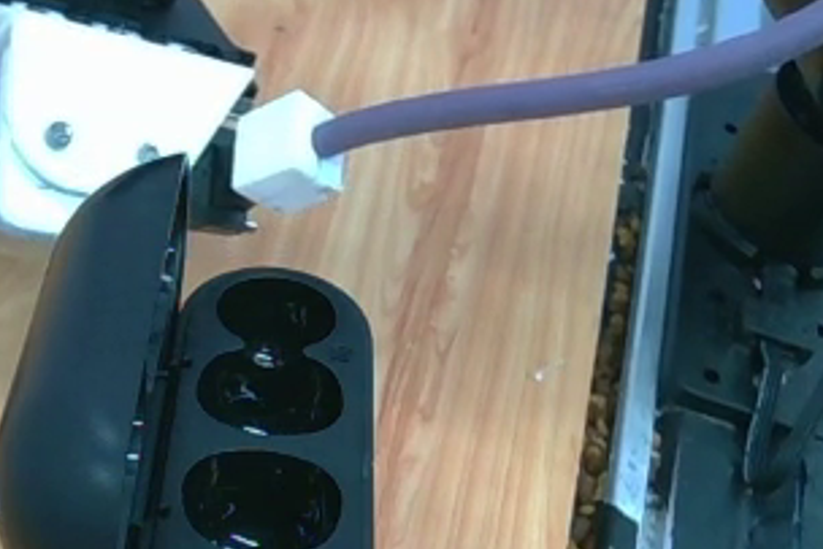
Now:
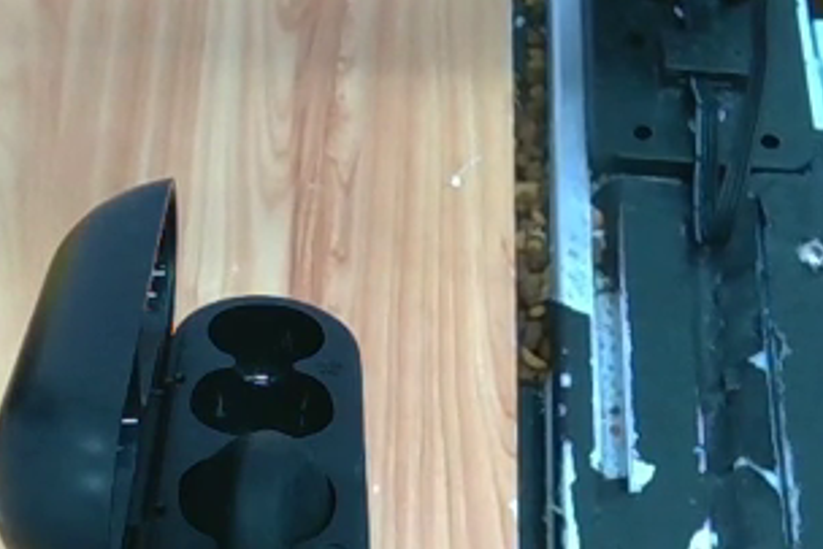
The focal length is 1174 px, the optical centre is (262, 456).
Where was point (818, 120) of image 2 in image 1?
out of view
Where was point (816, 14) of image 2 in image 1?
out of view
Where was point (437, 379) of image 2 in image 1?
[493, 545]
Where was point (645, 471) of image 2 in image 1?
out of view
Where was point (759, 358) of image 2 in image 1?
out of view
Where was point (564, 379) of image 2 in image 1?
out of view
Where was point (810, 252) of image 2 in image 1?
out of view
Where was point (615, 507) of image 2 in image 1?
out of view
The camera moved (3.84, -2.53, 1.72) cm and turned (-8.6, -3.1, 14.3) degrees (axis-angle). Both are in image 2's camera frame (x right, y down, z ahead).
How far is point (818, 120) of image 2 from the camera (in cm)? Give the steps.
Same point in image 1: out of view, so can't triangulate
Estimated depth ≈ 37.9 cm
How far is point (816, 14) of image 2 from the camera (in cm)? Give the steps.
Same point in image 1: out of view, so can't triangulate
Estimated depth ≈ 40.9 cm
